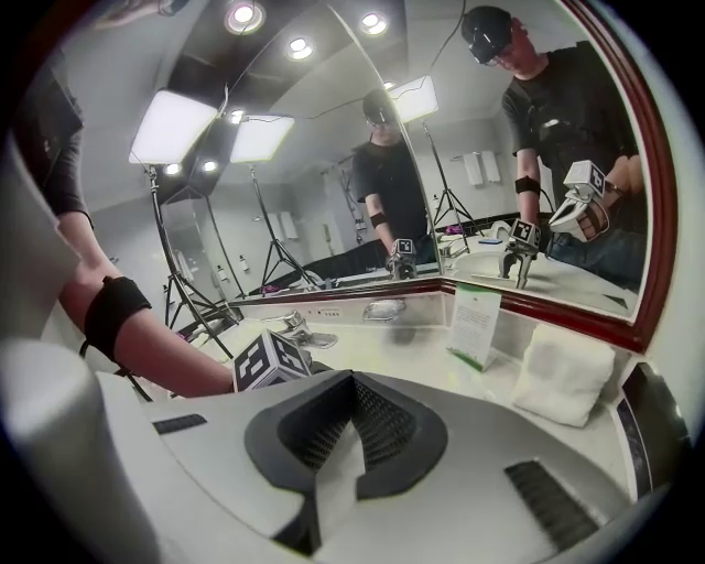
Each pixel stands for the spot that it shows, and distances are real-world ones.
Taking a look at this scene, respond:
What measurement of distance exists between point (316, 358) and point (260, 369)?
32.0cm

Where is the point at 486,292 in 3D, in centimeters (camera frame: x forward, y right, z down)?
(23.0, 21.7, 1.2)

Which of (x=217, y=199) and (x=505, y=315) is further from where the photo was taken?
(x=217, y=199)

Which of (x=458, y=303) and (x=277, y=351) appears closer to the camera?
(x=277, y=351)

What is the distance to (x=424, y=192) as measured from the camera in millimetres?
306

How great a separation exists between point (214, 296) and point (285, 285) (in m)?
0.816

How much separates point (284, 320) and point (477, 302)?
0.512m

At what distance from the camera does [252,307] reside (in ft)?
2.953

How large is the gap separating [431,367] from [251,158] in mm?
1380

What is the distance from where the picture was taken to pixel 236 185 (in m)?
1.478

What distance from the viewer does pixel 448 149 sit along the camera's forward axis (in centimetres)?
147.7

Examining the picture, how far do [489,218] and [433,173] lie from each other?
0.871 m

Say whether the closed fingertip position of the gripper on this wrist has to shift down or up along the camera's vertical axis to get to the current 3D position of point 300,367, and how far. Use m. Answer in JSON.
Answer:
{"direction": "down", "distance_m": 0.043}

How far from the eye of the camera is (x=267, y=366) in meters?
0.142

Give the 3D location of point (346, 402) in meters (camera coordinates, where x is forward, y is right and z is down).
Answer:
(0.096, -0.005, 0.078)

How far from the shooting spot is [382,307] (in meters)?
0.424

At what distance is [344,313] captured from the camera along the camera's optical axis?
542mm

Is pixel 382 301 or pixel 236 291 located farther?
pixel 236 291

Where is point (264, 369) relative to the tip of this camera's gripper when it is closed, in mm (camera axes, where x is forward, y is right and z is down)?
(35, -80, 30)

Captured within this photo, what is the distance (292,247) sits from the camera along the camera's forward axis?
6.756ft

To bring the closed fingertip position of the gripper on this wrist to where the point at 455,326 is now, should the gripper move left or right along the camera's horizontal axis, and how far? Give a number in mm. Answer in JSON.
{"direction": "right", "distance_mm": 209}

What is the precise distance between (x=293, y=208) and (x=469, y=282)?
235.9cm

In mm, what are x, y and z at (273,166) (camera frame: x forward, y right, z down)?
(1729, -1017, -1500)

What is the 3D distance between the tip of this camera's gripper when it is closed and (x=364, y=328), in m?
0.417

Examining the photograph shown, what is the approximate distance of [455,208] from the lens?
106.5 centimetres

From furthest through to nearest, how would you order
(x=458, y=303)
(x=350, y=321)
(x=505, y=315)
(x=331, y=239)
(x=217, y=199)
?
1. (x=331, y=239)
2. (x=217, y=199)
3. (x=350, y=321)
4. (x=458, y=303)
5. (x=505, y=315)

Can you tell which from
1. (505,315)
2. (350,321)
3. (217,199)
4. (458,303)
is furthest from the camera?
(217,199)
